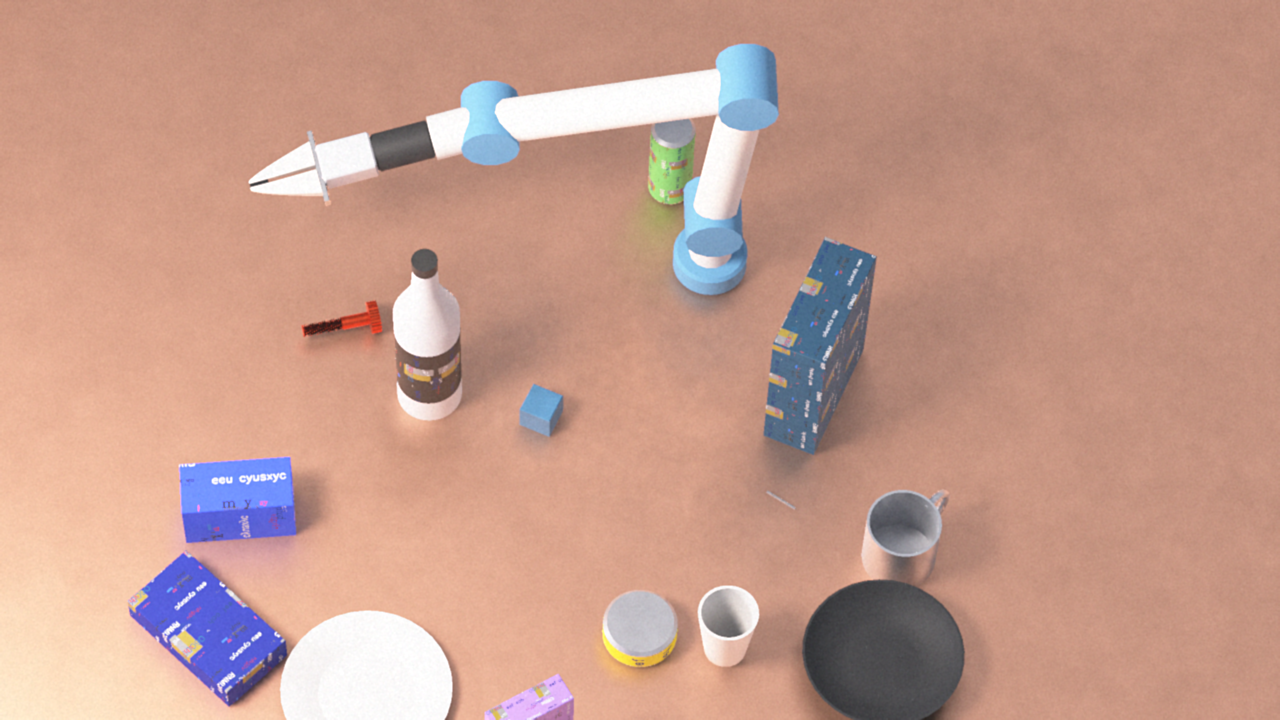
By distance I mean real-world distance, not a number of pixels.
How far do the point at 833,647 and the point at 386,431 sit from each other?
0.589 meters

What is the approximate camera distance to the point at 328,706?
465.6 cm

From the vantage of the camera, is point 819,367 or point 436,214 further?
point 436,214

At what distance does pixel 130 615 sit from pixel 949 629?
936mm

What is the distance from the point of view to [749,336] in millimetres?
4916

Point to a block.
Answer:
[541,410]

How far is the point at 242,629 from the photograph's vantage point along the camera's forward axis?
4663mm

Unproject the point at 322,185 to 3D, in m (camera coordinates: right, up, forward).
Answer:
(-0.368, 0.202, 4.773)

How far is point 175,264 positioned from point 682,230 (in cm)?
61.2

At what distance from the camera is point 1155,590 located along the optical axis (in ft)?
15.616

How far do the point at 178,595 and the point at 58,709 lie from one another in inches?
7.32

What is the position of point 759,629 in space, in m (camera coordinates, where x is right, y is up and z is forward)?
(0.137, -0.309, 4.722)

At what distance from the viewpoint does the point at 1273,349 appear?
492.5cm

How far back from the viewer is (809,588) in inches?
187.02

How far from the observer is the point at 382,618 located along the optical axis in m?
4.701

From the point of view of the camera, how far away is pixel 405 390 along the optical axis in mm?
4809

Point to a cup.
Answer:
(727,624)
